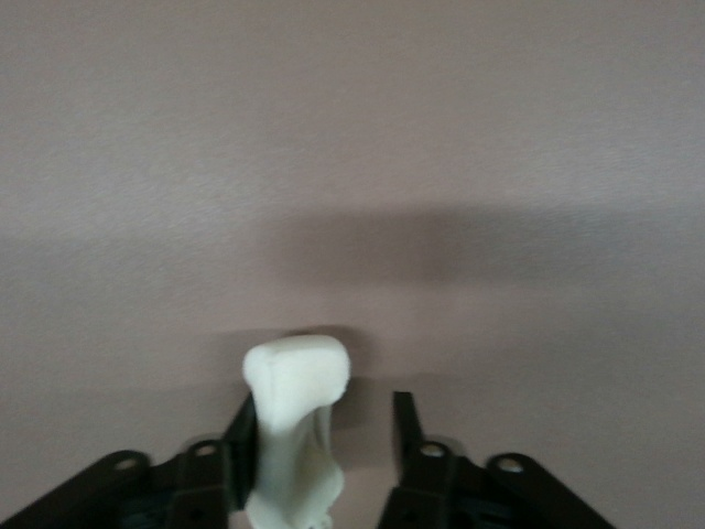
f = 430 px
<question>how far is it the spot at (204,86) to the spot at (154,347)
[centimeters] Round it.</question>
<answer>Best guess: 10 centimeters.</answer>
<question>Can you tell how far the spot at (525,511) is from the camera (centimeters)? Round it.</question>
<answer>Somewhere near 9 centimeters.</answer>
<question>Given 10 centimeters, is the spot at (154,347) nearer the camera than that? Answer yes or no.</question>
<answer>no</answer>
